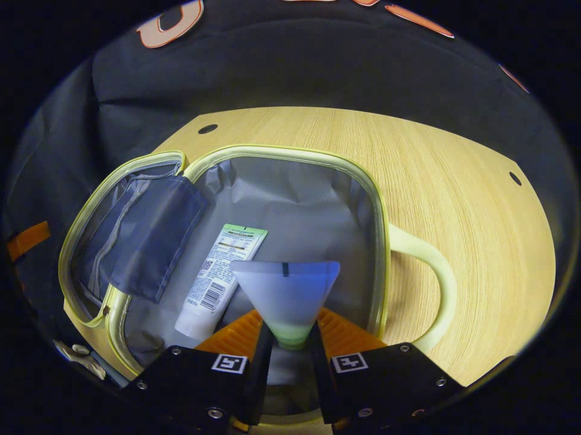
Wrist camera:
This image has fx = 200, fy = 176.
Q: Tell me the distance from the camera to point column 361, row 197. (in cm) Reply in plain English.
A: 18.8 centimeters from the camera.
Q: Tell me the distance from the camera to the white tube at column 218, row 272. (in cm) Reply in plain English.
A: 17.5 centimeters from the camera.
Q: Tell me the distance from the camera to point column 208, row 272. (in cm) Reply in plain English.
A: 17.5 centimeters from the camera.
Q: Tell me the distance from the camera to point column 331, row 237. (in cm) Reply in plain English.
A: 20.4 centimeters from the camera.
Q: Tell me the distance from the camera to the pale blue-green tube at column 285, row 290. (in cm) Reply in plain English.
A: 7.8 centimeters from the camera.
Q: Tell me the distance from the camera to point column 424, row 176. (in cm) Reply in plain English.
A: 26.4 centimeters from the camera.
